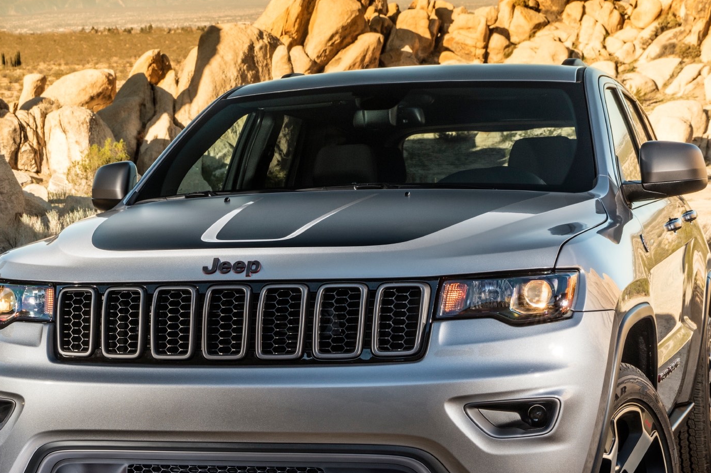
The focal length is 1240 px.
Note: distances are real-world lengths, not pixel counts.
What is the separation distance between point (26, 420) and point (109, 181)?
1.65 m

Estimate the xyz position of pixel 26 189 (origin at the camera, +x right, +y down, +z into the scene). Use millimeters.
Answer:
(-7484, -1098, 27872)

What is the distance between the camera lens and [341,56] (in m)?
46.8

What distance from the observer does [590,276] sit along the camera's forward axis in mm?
3839

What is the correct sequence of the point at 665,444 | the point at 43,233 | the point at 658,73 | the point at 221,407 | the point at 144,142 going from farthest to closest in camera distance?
the point at 658,73, the point at 144,142, the point at 43,233, the point at 665,444, the point at 221,407

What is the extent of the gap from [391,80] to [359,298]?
2041mm

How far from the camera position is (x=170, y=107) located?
4061cm

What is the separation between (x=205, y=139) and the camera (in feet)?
18.1

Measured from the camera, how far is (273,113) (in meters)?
5.62

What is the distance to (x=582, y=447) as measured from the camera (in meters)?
3.66

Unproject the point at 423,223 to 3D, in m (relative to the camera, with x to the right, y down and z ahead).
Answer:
(0.21, -0.04, 4.01)

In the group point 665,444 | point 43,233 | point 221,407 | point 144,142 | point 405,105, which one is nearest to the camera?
point 221,407

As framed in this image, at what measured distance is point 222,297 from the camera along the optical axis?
3.71 m

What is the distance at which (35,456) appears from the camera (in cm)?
375

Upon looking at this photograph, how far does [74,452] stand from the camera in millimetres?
3693

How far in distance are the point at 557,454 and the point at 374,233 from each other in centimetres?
87

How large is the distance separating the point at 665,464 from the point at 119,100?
3771 cm

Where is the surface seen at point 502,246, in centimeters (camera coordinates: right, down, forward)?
(43, 3, 376)

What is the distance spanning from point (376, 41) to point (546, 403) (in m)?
44.3

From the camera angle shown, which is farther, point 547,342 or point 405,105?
point 405,105

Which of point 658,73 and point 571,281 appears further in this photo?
point 658,73

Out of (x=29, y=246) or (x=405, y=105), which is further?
(x=405, y=105)

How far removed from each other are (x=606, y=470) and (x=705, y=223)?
2189 cm
